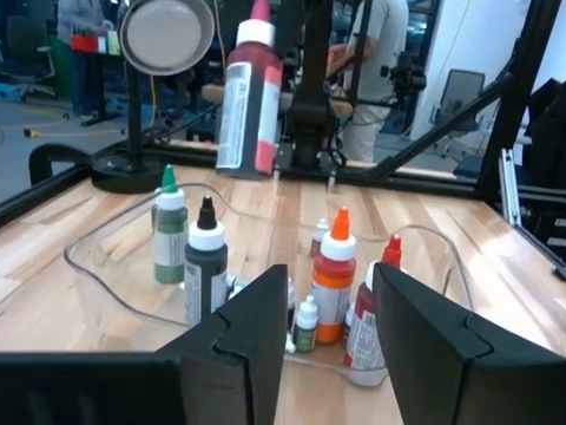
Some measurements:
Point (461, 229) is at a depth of 61.8 centimetres.
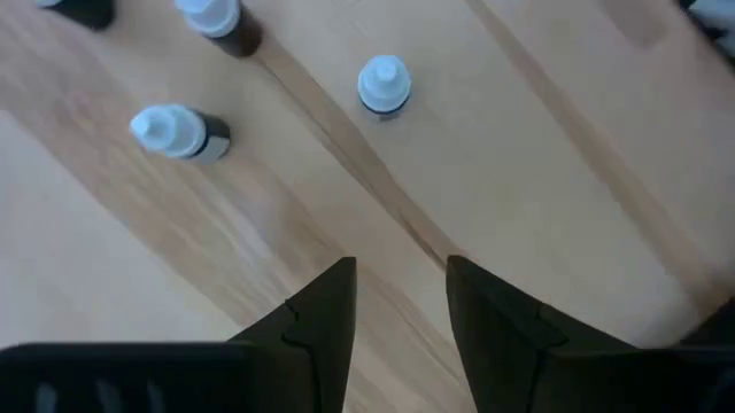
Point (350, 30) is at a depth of 15.4 centimetres.
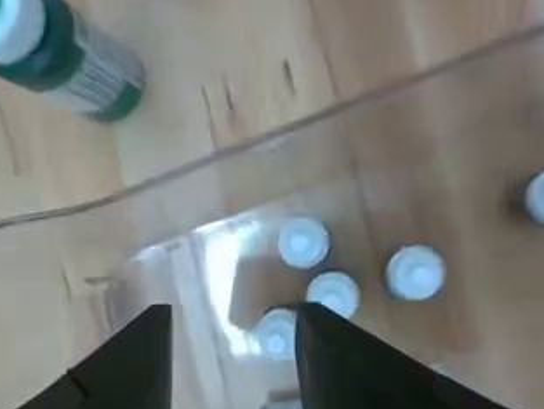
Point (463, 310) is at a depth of 22.9 centimetres.
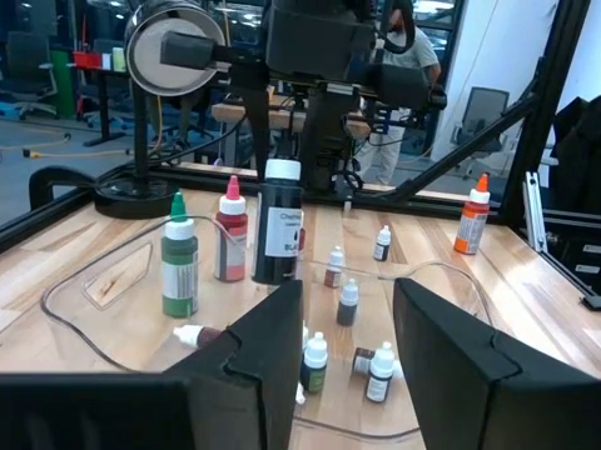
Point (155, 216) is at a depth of 63.2 centimetres.
